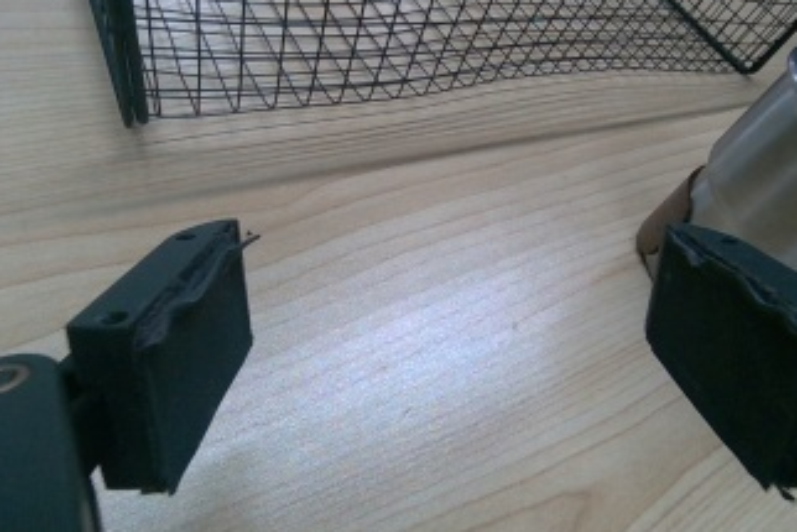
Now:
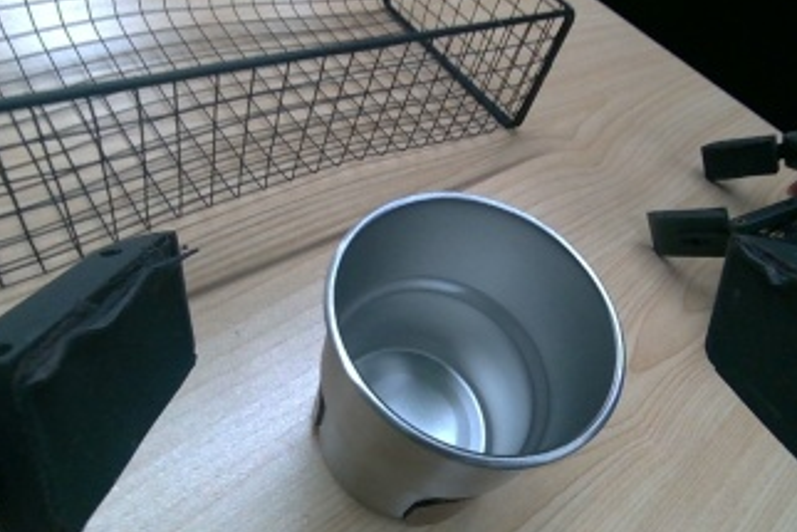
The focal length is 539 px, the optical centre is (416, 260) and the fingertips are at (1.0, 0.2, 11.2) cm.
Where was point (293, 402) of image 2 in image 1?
[618, 235]
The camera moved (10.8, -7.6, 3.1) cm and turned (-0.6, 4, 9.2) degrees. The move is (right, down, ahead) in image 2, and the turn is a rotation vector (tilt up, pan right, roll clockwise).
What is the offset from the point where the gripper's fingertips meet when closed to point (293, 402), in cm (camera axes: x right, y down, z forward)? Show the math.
In image 1: (618, 235)
Lens distortion: small
With the camera's turn undone = (618, 235) rotated by (0.6, -4, -9.2) degrees = (570, 202)
Disparity in x = 570 − 293 = 277 px
Pixels from centre = 570 − 416 = 154 px
Depth = (focal length × move right − pixels from centre × move ahead) / disparity = (539 × 10.8 − 154 × 3.1) / 277 = (5821.2 − 477.4) / 277 = 5343.8 / 277 = 19.3 cm
Right of the camera = (x − centre x) × depth / focal length = (293 − 416) × 19.3 / 539 = -4.4 cm
Down from the camera = (y − centre y) × depth / focal length = (402 − 260) × 19.3 / 539 = 5.1 cm
From the fingertips = (right, down, depth) − fingertips = (-4.4, 5.1, 19.3) − (1.0, 0.2, 11.2) = (-5.4, 4.9, 8.1) cm
If I closed now, would that point be between the fingertips? no
